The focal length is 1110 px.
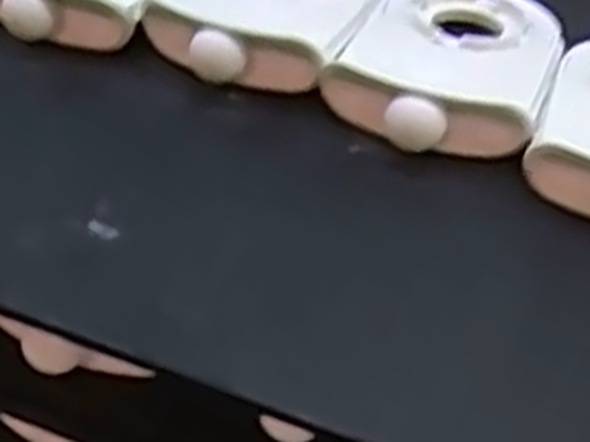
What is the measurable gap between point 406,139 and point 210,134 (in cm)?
5.3

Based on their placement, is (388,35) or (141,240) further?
(388,35)

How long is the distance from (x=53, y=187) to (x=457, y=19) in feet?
0.457

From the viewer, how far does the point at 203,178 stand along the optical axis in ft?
0.949

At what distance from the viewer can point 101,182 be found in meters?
0.284

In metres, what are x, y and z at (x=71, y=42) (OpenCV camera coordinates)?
(-0.068, -0.054, 0.333)

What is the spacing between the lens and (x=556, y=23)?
13.61 inches

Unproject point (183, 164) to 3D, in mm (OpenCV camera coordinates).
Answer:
(-30, -15, 293)

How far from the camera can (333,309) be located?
254mm

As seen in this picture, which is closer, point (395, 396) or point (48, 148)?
point (395, 396)

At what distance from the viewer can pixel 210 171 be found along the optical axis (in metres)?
0.291

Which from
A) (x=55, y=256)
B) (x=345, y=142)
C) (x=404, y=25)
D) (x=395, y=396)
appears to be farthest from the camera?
(x=404, y=25)

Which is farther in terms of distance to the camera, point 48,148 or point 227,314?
point 48,148

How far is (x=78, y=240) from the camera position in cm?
27.0

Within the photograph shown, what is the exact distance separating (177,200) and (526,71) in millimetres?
110

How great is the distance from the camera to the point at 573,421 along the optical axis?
236 mm

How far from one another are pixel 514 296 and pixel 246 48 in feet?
0.358

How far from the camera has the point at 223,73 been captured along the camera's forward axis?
0.314 m

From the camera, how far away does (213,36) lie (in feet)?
1.026

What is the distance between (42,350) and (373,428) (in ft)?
0.279

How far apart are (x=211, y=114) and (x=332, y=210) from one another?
0.052 m

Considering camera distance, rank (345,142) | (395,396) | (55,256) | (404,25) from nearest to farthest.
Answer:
(395,396)
(55,256)
(345,142)
(404,25)

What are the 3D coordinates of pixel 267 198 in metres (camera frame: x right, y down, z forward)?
(-0.007, -0.006, 0.285)
